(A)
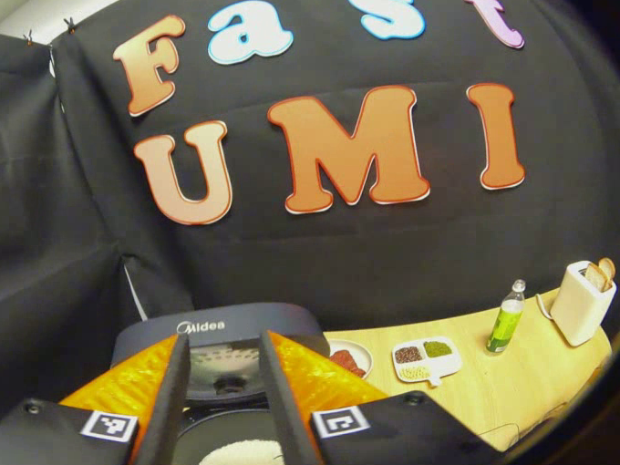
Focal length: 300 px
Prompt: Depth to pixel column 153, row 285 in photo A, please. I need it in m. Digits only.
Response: 0.964

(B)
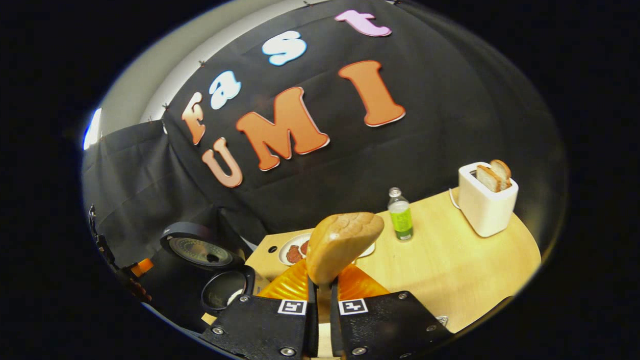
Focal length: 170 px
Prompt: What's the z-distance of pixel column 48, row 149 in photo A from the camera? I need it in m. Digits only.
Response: 0.615

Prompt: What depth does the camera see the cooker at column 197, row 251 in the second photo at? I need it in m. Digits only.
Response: 0.318

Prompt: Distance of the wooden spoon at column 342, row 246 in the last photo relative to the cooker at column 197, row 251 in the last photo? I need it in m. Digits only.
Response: 0.468

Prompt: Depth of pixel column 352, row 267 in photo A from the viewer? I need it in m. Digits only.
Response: 0.762

